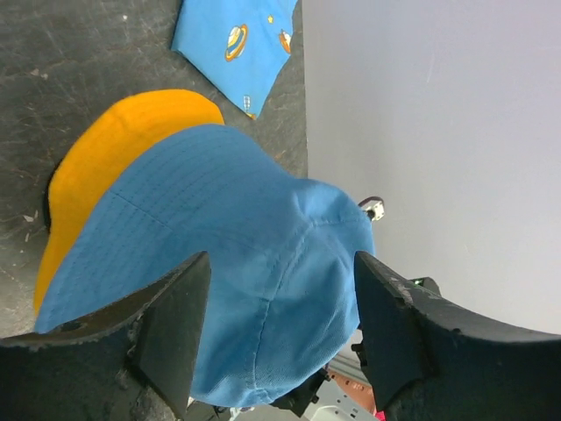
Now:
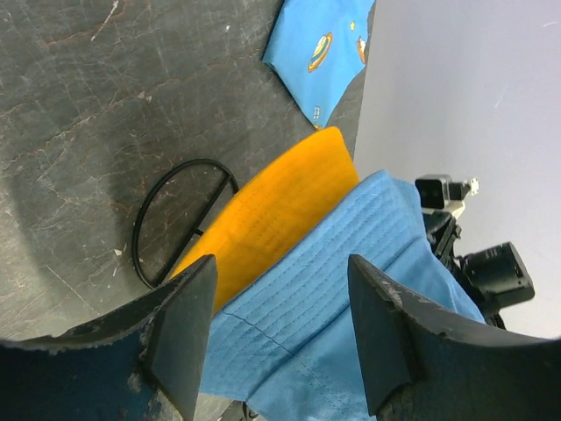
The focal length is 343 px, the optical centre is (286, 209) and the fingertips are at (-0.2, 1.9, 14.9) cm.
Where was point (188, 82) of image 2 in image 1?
[88, 64]
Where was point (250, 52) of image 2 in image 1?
[155, 40]
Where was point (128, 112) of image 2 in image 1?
[22, 87]
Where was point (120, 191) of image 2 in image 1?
[23, 159]
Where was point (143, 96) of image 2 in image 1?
[37, 73]
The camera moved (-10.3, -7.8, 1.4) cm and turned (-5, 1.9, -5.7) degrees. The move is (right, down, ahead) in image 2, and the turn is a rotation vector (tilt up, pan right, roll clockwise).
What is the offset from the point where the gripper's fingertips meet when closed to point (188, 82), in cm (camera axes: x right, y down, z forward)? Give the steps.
In image 1: (88, 64)
Lens distortion: small
With the camera's turn undone = (88, 64) rotated by (5, -1.9, 5.7) degrees = (81, 3)
Shift in x = 81 − 188 = -107 px
Pixels from centre = 81 − 286 = -205 px
Depth = (focal length × move right − pixels from centre × move ahead) / shift = (343 × (-10.3) − (-205) × 1.4) / (-107) = (-3532.9 − (-287)) / (-107) = -3245.9 / (-107) = 30.3 cm
Right of the camera ≈ -8.7 cm
Down from the camera ≈ -11.4 cm
From the fingertips = (right, down, depth) − fingertips = (-8.7, -11.4, 30.3) − (-0.2, 1.9, 14.9) = (-8.5, -13.3, 15.4) cm
Between the fingers? no
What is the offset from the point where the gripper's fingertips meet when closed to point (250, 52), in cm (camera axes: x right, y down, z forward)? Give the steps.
In image 1: (155, 40)
Lens distortion: small
With the camera's turn undone = (155, 40) rotated by (5, -1.9, 5.7) degrees = (155, -15)
Shift in x = 155 − 250 = -95 px
Pixels from centre = 155 − 286 = -131 px
Depth = (focal length × move right − pixels from centre × move ahead) / shift = (343 × (-10.3) − (-131) × 1.4) / (-95) = (-3532.9 − (-183.4)) / (-95) = -3349.5 / (-95) = 35.3 cm
Right of the camera = (x − centre x) × depth / focal length = (250 − 286) × 35.3 / 343 = -3.7 cm
Down from the camera = (y − centre y) × depth / focal length = (52 − 209) × 35.3 / 343 = -16.2 cm
From the fingertips = (right, down, depth) − fingertips = (-3.7, -16.2, 35.3) − (-0.2, 1.9, 14.9) = (-3.5, -18.1, 20.4) cm
Between the fingers? no
